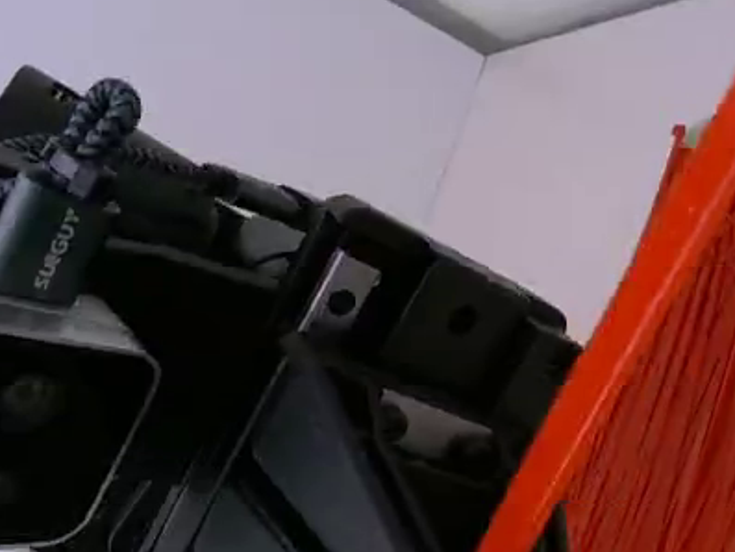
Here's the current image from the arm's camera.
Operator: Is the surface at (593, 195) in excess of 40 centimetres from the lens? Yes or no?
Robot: Yes
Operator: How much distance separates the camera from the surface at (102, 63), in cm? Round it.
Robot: That's 79 centimetres.
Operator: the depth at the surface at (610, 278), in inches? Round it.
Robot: Looks like 22 inches.
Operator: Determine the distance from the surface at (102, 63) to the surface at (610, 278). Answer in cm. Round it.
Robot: The distance is about 56 centimetres.
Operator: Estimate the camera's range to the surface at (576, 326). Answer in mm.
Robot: 581 millimetres or so.
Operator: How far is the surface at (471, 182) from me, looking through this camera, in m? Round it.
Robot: It's roughly 0.84 metres from the lens.
